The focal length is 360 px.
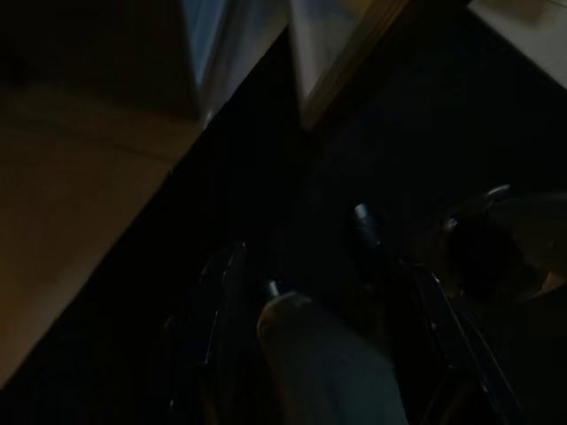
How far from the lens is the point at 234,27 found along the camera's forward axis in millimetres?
654

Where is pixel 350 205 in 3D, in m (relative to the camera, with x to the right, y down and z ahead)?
(0.125, -0.015, 0.648)

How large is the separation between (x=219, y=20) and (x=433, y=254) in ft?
1.612

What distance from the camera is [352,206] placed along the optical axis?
2.129 ft

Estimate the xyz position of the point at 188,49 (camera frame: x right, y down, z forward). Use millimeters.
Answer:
(-106, -187, 399)

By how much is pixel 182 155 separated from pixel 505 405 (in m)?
0.607

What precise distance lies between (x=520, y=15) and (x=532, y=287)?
78.9cm

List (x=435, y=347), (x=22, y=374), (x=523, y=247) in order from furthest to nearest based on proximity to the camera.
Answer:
(x=22, y=374) → (x=523, y=247) → (x=435, y=347)

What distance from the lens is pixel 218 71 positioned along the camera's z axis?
2.100 ft

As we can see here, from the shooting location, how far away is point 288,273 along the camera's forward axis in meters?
0.616

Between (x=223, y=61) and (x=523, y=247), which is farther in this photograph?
(x=223, y=61)

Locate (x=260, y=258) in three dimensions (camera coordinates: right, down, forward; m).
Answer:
(-0.038, 0.076, 0.611)

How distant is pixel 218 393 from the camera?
0.063 meters

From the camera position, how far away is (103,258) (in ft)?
1.893

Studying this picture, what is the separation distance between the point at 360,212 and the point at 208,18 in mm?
411

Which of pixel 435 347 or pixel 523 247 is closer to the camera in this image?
pixel 435 347

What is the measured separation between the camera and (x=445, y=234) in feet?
1.217

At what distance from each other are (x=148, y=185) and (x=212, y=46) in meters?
0.253

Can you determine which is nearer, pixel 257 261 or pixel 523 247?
pixel 523 247

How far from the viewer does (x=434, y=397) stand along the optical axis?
6.9 centimetres

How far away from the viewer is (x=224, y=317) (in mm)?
74

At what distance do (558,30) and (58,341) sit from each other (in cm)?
117.7

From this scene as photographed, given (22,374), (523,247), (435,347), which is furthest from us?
(22,374)
